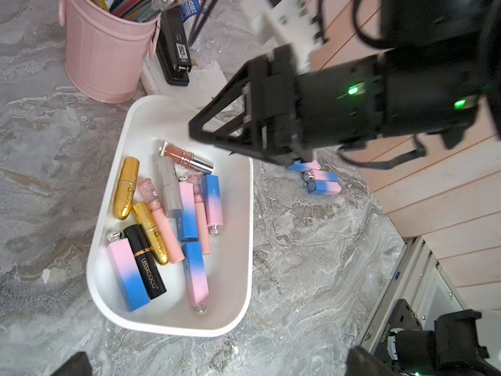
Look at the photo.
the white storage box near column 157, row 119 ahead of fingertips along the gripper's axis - 27.5cm.
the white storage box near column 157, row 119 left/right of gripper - Left.
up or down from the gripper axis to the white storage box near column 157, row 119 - Up.
